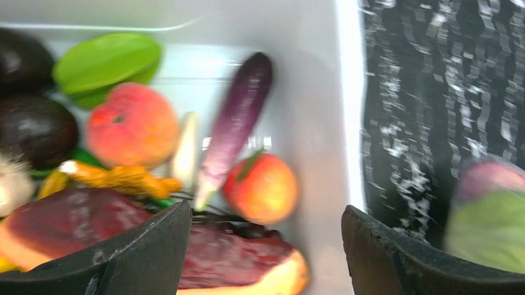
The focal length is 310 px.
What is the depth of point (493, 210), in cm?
26.8
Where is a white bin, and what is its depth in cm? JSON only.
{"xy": [210, 30], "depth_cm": 29.7}
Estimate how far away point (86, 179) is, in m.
0.256
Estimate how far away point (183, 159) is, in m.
0.296
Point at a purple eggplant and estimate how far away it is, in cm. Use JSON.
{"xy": [248, 93], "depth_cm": 30.5}
